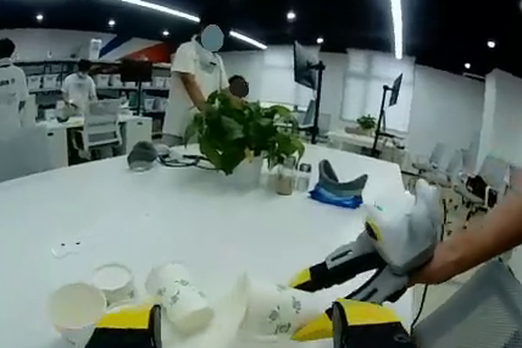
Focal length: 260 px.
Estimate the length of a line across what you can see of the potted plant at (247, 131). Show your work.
Physical size ≈ 24.4 cm
Endpoints: (233, 174), (257, 103)
Size in pixels = √((257 − 233)² + (174 − 103)²) = 75 px
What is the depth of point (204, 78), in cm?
154.3
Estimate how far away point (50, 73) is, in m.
3.495
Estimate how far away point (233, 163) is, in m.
0.826
